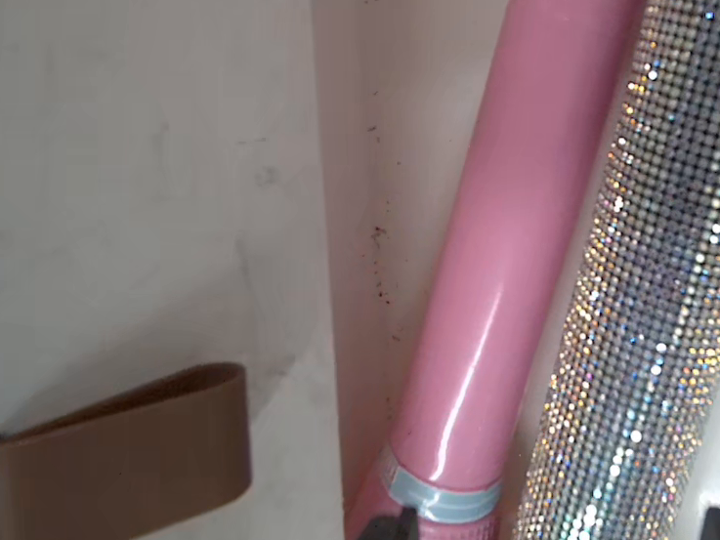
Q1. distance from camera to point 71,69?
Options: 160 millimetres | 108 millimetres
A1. 108 millimetres

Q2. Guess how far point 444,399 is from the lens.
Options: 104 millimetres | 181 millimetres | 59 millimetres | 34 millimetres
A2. 181 millimetres

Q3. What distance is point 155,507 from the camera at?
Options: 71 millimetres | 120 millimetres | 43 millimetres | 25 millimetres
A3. 120 millimetres

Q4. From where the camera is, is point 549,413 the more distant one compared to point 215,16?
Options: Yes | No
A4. Yes

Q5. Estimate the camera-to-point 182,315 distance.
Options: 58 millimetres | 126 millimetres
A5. 126 millimetres

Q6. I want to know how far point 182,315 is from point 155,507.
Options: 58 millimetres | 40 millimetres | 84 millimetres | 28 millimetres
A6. 28 millimetres

